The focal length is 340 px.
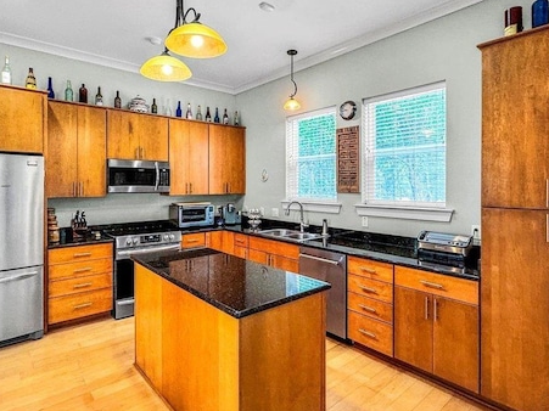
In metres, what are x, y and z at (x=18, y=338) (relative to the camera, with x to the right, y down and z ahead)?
(-2.42, 1.25, 3.38)

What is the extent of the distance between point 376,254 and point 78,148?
3.40 metres

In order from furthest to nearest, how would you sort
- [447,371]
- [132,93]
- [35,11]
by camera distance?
[132,93] > [35,11] > [447,371]

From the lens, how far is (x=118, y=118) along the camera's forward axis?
4.15m

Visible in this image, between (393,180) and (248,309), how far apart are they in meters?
2.41

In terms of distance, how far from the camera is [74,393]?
8.45 feet

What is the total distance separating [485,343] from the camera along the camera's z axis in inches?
91.3

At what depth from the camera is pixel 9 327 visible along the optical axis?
128 inches

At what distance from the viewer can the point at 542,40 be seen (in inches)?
77.1

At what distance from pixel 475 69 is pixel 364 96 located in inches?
43.7

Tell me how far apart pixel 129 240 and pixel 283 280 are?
255 cm

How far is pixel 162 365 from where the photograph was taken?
2.39 meters

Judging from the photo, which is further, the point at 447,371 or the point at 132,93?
the point at 132,93

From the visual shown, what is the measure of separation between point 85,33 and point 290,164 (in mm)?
2777

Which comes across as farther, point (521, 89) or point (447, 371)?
point (447, 371)

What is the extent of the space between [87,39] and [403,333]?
13.9 ft

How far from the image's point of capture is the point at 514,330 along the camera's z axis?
2.19 m

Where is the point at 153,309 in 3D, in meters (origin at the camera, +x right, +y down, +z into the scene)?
(-0.83, 0.71, 2.44)

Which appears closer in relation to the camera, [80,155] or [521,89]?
[521,89]

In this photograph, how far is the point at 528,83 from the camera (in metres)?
2.03

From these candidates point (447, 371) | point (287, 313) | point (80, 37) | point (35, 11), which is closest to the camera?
point (287, 313)

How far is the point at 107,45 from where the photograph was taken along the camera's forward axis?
380cm

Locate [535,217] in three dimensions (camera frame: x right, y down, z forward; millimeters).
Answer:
(1565, 63, 2062)
